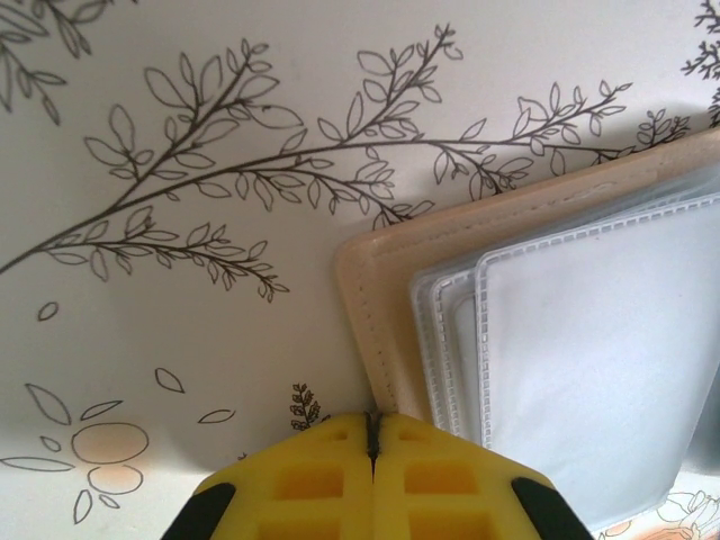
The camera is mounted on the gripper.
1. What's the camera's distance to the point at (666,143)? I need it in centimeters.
7.9 centimeters
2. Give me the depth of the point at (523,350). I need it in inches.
3.3 inches
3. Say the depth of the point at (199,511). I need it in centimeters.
5.5 centimeters
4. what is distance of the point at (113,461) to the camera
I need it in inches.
3.3 inches
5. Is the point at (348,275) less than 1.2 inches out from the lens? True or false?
false
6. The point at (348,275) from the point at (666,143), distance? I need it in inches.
2.5 inches
